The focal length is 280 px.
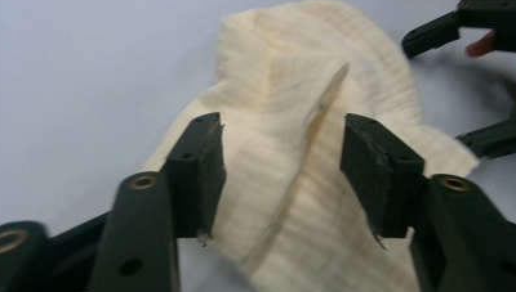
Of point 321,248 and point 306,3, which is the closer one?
point 321,248

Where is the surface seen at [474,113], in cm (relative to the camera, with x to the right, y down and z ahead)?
(16.8, -2.5, 21.2)

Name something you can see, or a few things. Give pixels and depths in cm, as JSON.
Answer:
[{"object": "cloth", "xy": [301, 137], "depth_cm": 13.5}]

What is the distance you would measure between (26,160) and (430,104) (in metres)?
0.262

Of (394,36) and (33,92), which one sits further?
(394,36)

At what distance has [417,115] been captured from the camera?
16.7cm

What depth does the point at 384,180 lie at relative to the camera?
77mm

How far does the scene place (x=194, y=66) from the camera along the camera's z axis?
0.194 meters

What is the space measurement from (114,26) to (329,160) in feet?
0.589

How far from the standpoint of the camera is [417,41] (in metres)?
0.212

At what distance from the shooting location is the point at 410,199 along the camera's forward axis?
76mm

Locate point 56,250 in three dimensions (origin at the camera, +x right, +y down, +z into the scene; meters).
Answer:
(-0.045, 0.023, 0.063)

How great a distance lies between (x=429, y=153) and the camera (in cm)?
13.8

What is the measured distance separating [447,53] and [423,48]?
0.046m

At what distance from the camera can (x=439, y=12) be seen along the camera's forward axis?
0.273 m

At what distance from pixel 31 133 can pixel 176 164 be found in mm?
129

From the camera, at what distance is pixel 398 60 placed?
181 mm

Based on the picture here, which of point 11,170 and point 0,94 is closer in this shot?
point 11,170
